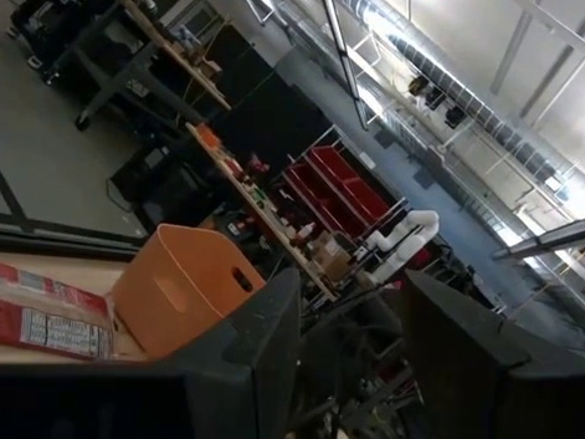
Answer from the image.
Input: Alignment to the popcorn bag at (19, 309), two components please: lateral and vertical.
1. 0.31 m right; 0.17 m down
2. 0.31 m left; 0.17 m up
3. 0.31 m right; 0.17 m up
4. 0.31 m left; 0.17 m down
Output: 4
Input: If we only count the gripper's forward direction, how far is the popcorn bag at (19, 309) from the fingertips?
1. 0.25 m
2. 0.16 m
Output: 1
